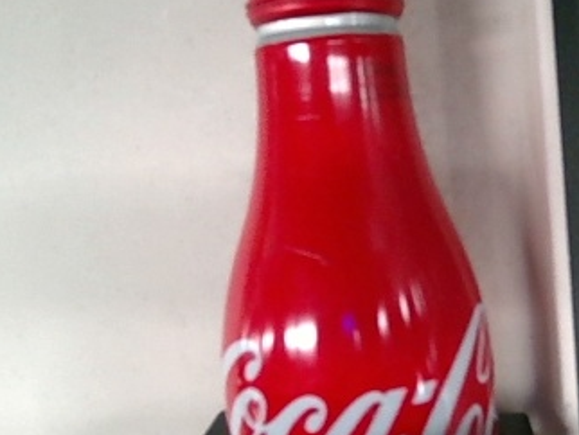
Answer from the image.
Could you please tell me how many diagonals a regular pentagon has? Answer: A regular pentagon has five diagonals.
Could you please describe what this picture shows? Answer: The picture shows a close-up of a shiny red Coca-Cola bottle against a pale, off-white background, with its top and base cut off by the frame.
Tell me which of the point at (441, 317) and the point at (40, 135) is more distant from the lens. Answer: The point at (40, 135).
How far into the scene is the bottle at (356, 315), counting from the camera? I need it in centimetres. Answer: 10.7 centimeters.
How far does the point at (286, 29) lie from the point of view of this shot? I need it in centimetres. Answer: 11.3 centimeters.
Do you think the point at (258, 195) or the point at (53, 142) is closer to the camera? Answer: The point at (258, 195).
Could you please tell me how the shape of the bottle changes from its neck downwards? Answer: Narrow at the neck, curving wider below
